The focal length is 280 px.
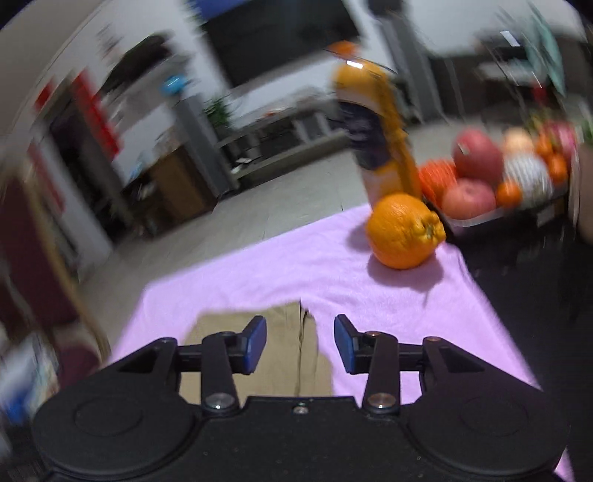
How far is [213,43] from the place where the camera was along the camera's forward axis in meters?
1.669

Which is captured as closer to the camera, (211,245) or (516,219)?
(516,219)

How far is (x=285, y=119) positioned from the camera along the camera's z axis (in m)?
2.062

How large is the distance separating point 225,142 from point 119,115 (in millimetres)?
1243

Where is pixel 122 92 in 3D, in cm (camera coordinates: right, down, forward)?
(-157.2, -141.3, 168.9)

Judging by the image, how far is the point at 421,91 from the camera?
1.769 metres

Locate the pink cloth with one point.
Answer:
(371,308)

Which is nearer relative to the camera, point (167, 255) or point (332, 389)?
point (332, 389)

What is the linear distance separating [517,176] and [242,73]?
2.224 metres

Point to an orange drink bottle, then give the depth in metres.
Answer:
[374,126], 0.323 metres

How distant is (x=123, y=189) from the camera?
2.075 metres

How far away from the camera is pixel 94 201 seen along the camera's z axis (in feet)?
10.805

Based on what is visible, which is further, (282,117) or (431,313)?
(282,117)

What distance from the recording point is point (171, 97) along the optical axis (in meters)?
1.907

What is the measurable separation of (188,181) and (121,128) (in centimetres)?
103.6

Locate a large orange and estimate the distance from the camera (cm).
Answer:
(404,230), 30.2 cm

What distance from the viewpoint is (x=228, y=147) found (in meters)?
2.170

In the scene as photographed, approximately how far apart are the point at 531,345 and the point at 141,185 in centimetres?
262.1

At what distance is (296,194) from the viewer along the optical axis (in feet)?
5.798

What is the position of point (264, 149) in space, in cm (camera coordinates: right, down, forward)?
(-32.2, -88.9, 217.7)
